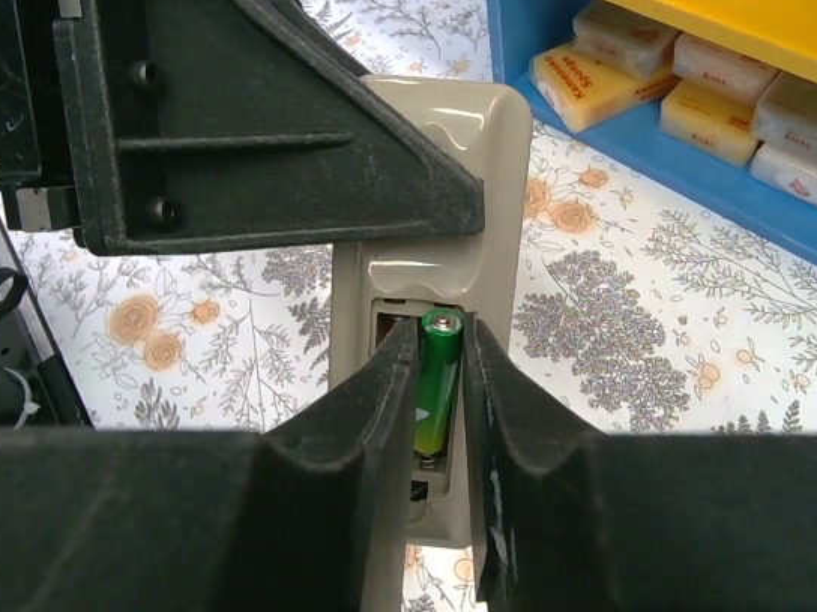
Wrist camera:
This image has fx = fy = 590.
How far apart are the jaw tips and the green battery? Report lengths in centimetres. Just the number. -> 0.7
